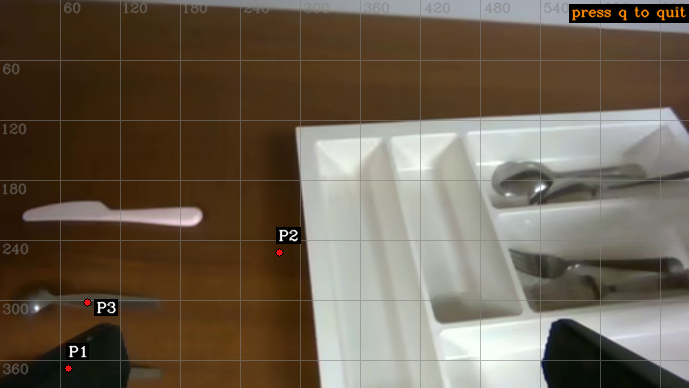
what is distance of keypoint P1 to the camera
Keypoint P1 sits about 7.5 cm away.
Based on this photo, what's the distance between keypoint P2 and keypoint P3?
Close to 17.5 cm.
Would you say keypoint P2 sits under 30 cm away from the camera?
No.
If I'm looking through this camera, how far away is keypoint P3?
That's 38.7 cm.
